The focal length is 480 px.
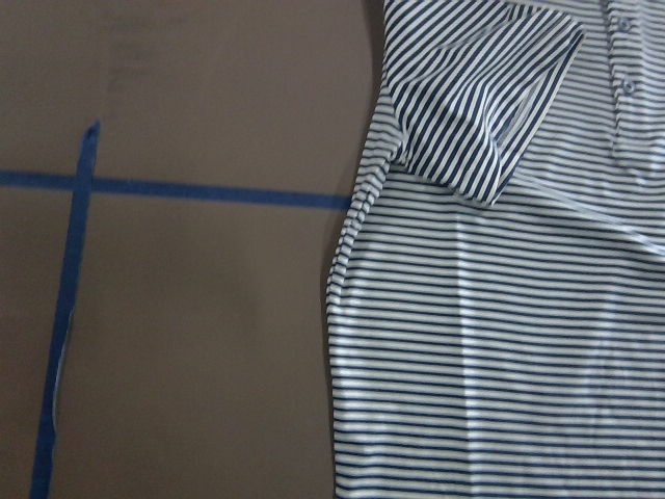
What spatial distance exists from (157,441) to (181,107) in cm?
19.9

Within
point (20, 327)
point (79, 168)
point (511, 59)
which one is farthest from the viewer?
point (511, 59)

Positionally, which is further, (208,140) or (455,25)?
(455,25)

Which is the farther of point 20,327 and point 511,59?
point 511,59

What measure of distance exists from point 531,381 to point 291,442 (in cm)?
15.3

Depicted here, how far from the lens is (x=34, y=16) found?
303mm

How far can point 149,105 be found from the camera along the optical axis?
0.302 metres

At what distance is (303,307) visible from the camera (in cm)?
29.2

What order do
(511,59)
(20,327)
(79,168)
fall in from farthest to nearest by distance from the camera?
(511,59) → (79,168) → (20,327)

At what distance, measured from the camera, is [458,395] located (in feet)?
0.962

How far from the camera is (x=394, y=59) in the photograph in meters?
0.322

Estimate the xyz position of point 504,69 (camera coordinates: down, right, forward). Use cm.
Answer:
(-12.7, 11.9, 33.6)

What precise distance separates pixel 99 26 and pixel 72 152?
0.087 m

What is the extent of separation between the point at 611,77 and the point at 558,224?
12.5 cm

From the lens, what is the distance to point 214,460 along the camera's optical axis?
0.880 feet

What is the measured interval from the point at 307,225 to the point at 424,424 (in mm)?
139

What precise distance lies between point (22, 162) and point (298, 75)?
0.177 metres

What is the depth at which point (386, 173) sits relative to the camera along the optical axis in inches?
12.33

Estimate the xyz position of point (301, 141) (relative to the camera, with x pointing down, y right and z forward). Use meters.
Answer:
(-0.071, -0.020, 0.312)

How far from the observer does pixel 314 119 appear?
0.317 metres

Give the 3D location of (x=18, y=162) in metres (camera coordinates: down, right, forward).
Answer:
(-0.053, -0.186, 0.284)

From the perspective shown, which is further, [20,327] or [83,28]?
[83,28]

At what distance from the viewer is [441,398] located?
29.2 centimetres
